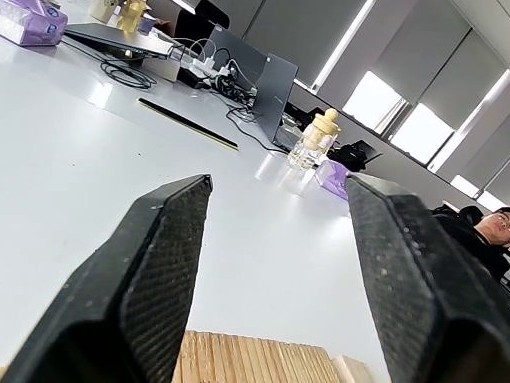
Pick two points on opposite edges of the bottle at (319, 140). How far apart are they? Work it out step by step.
Real size ≈ 8.1 cm
Edges: (304, 131), (329, 147)
Size in the image = √((329 − 304)² + (147 − 131)²) = 30 px
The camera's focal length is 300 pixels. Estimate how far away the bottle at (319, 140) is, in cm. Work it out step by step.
Depth = focal length × real size / size in the image = 300 × 8.1 / 30 = 81.0 cm
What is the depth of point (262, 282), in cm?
31.1
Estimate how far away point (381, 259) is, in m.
0.07
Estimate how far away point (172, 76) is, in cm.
85.0
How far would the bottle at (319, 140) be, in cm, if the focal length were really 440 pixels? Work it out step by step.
Depth = focal length × real size / size in the image = 440 × 8.1 / 30 = 118.8 cm
